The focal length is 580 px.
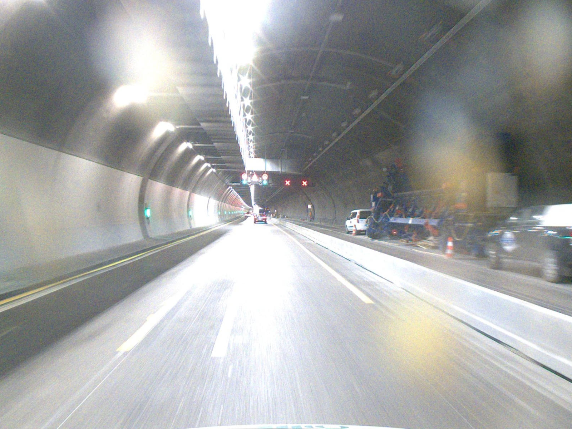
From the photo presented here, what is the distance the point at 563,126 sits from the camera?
18955mm

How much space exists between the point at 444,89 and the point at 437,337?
1848cm

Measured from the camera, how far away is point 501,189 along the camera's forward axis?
21.5 m

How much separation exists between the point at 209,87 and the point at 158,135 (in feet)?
29.4

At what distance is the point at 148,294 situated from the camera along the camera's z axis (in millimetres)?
10641

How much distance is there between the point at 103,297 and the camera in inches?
403

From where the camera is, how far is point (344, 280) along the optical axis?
44.1 feet

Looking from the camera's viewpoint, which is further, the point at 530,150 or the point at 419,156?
the point at 419,156

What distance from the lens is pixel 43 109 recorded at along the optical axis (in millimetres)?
14335

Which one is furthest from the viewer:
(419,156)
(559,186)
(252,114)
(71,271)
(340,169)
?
(340,169)

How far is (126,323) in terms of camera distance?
803cm

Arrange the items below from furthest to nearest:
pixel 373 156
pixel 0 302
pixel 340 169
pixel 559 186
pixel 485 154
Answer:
pixel 340 169
pixel 373 156
pixel 485 154
pixel 559 186
pixel 0 302

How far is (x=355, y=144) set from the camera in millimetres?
44944

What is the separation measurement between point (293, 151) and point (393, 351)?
170 ft

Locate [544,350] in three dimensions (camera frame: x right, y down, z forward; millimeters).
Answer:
(2689, 1350, 6084)

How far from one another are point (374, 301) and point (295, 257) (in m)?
10.0

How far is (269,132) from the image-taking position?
48.7m

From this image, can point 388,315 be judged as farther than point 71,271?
No

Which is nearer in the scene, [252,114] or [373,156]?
[252,114]

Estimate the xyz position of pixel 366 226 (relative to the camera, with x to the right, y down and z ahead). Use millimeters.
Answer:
(5969, 862, 43194)

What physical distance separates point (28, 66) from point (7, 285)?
15.0 ft

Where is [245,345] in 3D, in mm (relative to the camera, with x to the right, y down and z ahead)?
(-475, 1461, 6772)

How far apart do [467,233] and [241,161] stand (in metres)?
26.5
